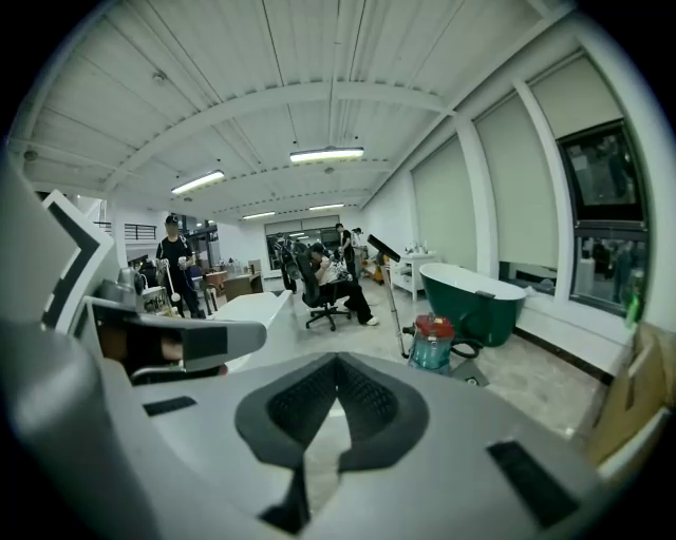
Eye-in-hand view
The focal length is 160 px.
Input: What is the distance between the camera and the spot at <391, 128>?
Output: 2.01 meters
Input: What is the distance between the camera and the spot at <268, 326>?
Output: 0.97 meters
Input: What is the distance between the camera and the spot at <319, 189>?
Output: 4.59 meters
